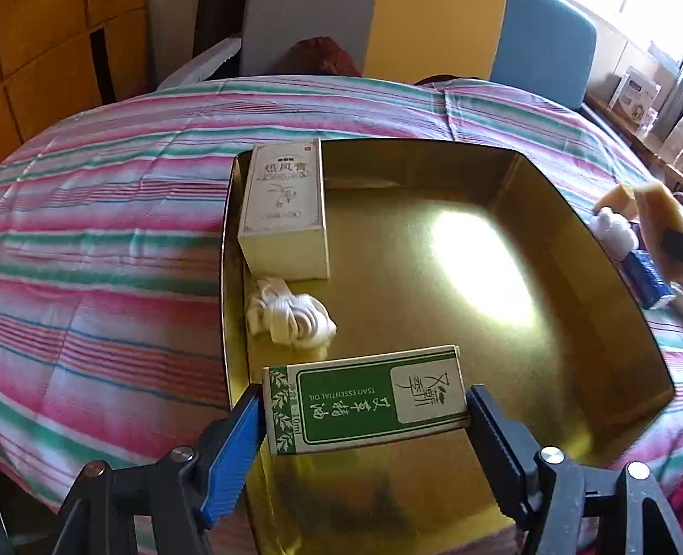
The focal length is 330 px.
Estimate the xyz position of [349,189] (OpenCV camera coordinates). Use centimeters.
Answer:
(0.7, -8.1, 29.6)

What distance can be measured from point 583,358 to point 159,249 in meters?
0.360

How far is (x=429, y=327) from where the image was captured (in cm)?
21.6

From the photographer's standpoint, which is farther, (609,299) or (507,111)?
(507,111)

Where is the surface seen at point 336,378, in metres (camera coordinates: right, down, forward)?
(-0.002, 0.035, 0.110)

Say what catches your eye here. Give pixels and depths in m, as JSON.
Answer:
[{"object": "gold tray", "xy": [586, 269], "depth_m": 0.224}, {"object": "green box", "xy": [368, 399], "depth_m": 0.105}]

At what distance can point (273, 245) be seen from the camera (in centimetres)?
19.2

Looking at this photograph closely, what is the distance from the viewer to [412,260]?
25.0cm

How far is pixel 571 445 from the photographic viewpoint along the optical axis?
0.164 meters

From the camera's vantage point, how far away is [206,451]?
0.078 metres

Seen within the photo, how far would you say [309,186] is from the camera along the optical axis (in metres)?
0.207

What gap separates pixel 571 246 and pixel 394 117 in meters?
0.282

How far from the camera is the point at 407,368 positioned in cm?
11.0

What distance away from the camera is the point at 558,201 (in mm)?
247

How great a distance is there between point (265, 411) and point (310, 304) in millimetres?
91

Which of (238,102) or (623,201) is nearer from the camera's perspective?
(623,201)

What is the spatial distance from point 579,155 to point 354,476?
0.584m

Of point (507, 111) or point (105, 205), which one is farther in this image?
point (507, 111)
